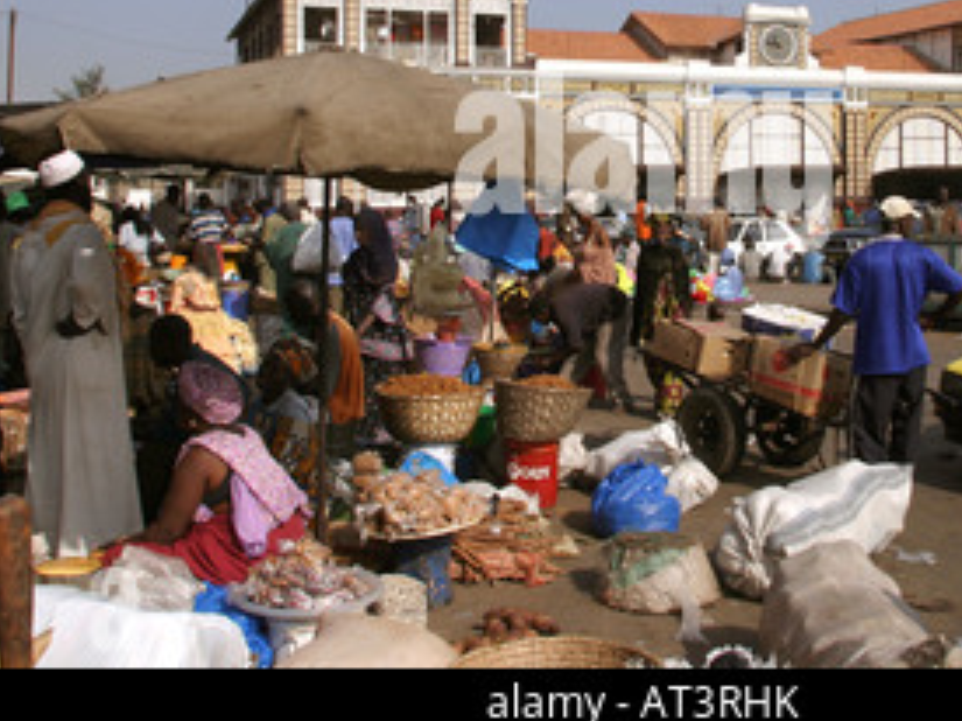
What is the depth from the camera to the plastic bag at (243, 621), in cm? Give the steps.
Edge pixels: (197, 593), (273, 662)
Physical size across the view ≈ 38.4 cm
Size in the image = √((273 − 197)² + (662 − 593)²) = 103 px
Focal length ≈ 1110 px
Distance = focal length × physical size ÷ size in the image = 1110 × 38.4 ÷ 103 = 413.8 cm
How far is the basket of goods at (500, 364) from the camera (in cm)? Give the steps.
Edge pixels: (475, 353), (527, 353)
Physical size across the view ≈ 39.3 cm
Size in the image = 527 − 475 = 52 px
Distance = focal length × physical size ÷ size in the image = 1110 × 39.3 ÷ 52 = 838.9 cm
